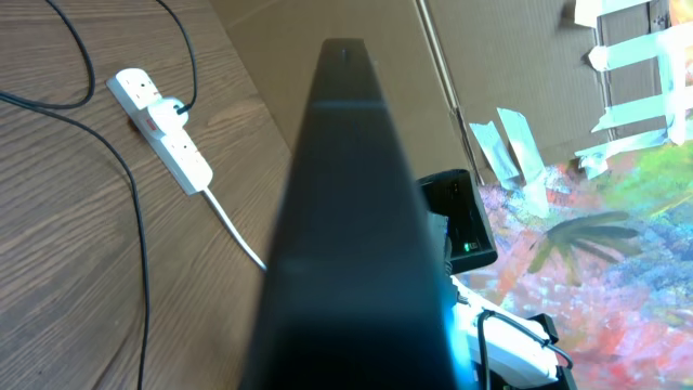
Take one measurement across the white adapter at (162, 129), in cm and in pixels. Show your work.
Real size: about 6.9 cm
Opposite edges: (148, 140), (186, 113)
Apparent size = sqrt((186 - 148)^2 + (140 - 113)^2) = 47 px
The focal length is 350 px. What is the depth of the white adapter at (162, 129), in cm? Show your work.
Depth = focal length * real size / apparent size = 350 * 6.9 / 47 = 51.4 cm
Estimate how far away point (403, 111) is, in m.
0.85
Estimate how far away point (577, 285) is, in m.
1.04
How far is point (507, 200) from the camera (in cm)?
93.8
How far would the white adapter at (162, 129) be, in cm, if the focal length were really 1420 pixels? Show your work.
Depth = focal length * real size / apparent size = 1420 * 6.9 / 47 = 208.5 cm
